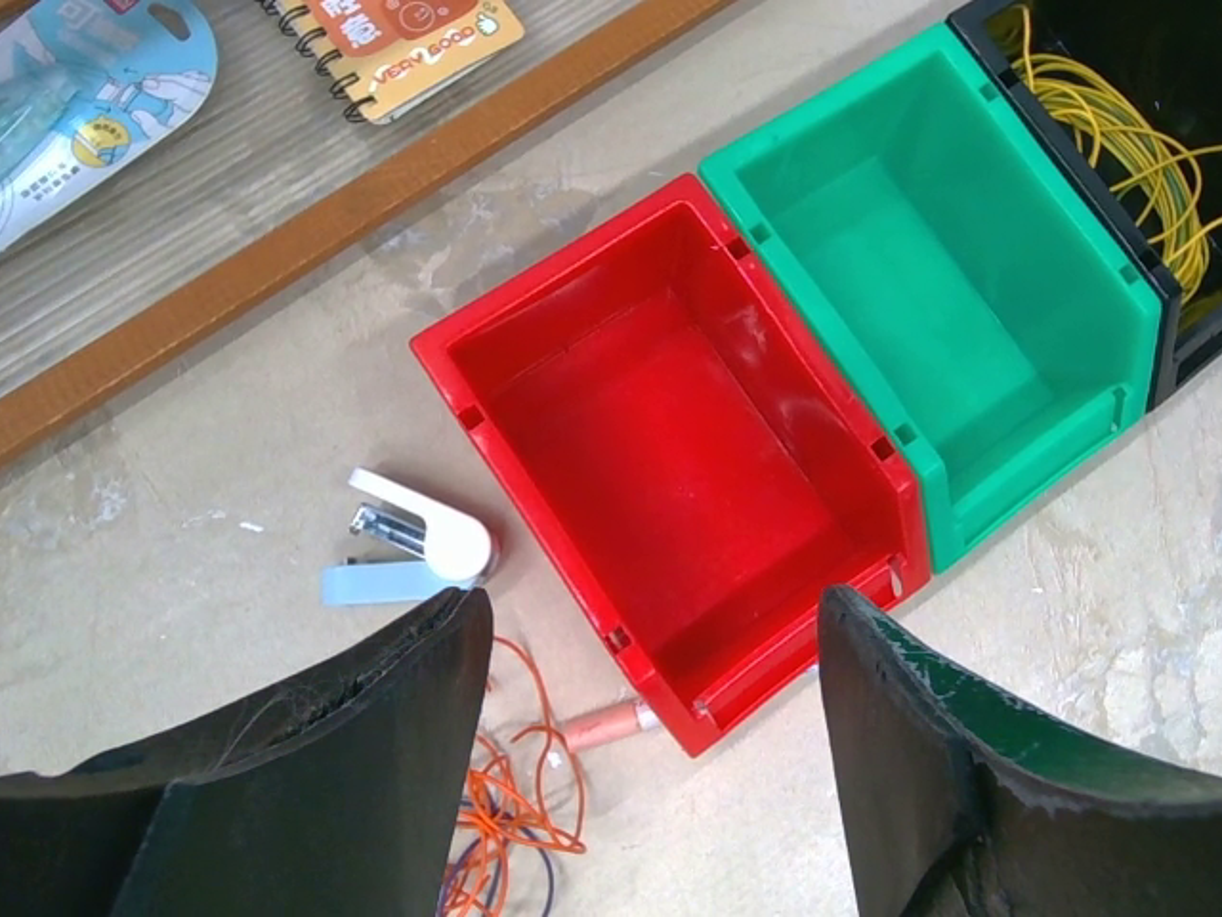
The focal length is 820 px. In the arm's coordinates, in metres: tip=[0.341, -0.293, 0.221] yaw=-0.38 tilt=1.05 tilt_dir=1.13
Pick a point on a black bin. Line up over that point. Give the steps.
Black bin: at (1190, 56)
Spot straight below the gripper: (632, 625)
Gap right in the image ≈ 0.242 m
Gap up in the image ≈ 0.246 m
Image right, in the arm's axes = (cos(yaw), sin(yaw)) = (cos(-0.38), sin(-0.38)) = (0.929, -0.371)
Image up, in the arm's axes = (-sin(yaw), cos(yaw)) = (0.371, 0.929)
Move = gap right * image right + gap up * image up = 0.242 * (0.929, -0.371) + 0.246 * (0.371, 0.929) = (0.316, 0.139) m
Goal = tip + move = (0.341, -0.293) + (0.316, 0.139) = (0.657, -0.154) m
Distance to move = sqrt(0.316^2 + 0.139^2) = 0.345 m
Lined up before moving (within 0.02 m)? 0.345 >= 0.02, so no
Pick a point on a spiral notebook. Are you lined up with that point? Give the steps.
Spiral notebook: at (392, 48)
Spot straight below the gripper: (632, 625)
Gap right in the image ≈ -0.105 m
Gap up in the image ≈ 0.240 m
Image right, in the arm's axes = (cos(yaw), sin(yaw)) = (cos(-0.38), sin(-0.38)) = (0.929, -0.371)
Image up, in the arm's axes = (-sin(yaw), cos(yaw)) = (0.371, 0.929)
Move = gap right * image right + gap up * image up = -0.105 * (0.929, -0.371) + 0.240 * (0.371, 0.929) = (-0.009, 0.262) m
Goal = tip + move = (0.341, -0.293) + (-0.009, 0.262) = (0.332, -0.031) m
Distance to move = sqrt((-0.009)^2 + 0.262^2) = 0.262 m
Lined up (within 0.02 m)? 0.262 >= 0.02, so no
